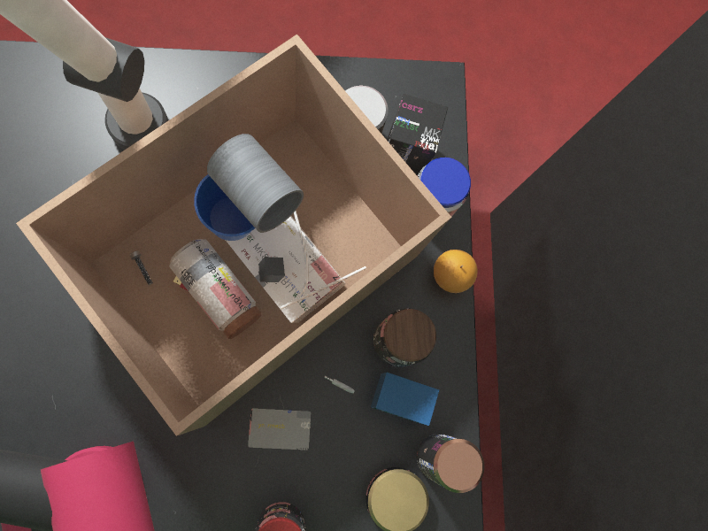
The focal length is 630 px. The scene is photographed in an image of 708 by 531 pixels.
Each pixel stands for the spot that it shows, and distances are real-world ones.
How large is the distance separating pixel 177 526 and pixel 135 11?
1671mm

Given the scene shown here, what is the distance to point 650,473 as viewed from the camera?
3.438 ft

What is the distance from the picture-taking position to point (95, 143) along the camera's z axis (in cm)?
95.6

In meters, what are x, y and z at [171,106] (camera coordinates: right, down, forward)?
(-0.286, -0.249, 0.979)

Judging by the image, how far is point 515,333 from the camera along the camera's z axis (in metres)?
1.702

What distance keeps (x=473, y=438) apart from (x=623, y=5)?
183.6 cm

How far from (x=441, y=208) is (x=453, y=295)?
0.790 feet

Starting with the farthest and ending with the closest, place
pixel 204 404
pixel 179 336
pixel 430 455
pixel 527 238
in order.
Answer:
pixel 527 238 → pixel 179 336 → pixel 430 455 → pixel 204 404

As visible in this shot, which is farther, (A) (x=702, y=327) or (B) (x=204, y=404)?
(A) (x=702, y=327)

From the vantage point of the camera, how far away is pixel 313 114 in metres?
0.900

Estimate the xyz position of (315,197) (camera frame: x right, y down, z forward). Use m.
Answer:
(-0.060, -0.105, 0.967)

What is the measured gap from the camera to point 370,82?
101.9 centimetres

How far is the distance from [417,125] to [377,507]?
0.528m

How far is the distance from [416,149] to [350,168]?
108mm

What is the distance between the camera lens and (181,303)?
916 mm

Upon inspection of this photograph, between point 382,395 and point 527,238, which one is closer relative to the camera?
point 382,395

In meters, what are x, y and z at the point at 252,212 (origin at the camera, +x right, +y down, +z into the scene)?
(-0.116, -0.060, 0.715)

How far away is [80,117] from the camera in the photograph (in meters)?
0.962

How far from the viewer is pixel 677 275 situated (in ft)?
3.222

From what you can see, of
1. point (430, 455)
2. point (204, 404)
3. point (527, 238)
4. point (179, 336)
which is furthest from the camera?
point (527, 238)

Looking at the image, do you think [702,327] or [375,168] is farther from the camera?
[702,327]

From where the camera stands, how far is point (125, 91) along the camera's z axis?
0.780 m

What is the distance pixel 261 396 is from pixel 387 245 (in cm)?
29.3
